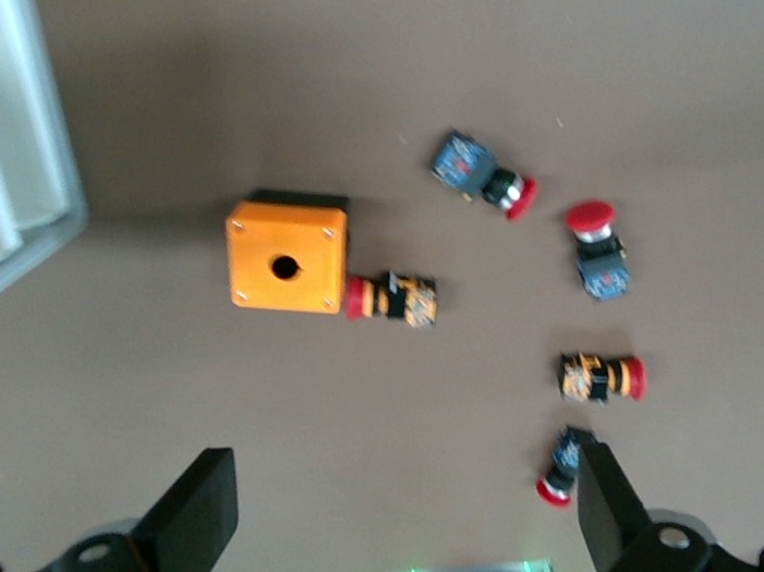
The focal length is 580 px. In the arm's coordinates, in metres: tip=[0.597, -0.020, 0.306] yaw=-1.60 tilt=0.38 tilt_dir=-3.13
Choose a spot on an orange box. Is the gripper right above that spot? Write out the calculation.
Orange box: pixel (286, 256)
Where the gripper would land: (425, 136)
Offset right in the picture ≈ -0.103 m
Offset up in the picture ≈ -0.073 m
Picture right, in the arm's axes = (cos(yaw), sin(yaw)) = (cos(-1.60), sin(-1.60)) = (-0.029, -1.000)
Picture up, in the arm's axes = (-sin(yaw), cos(yaw)) = (1.000, -0.029)
Move = offset right × picture right + offset up × picture up = -0.103 × (-0.029, -1.000) + (-0.073) × (1.000, -0.029) = (-0.070, 0.105) m
Target = tip + move = (0.597, -0.020) + (-0.070, 0.105) = (0.527, 0.085) m
Length of the move = √((-0.070)² + 0.105²) = 0.126 m
Lined up (within 0.02 m)? 0.126 ≥ 0.02, so no
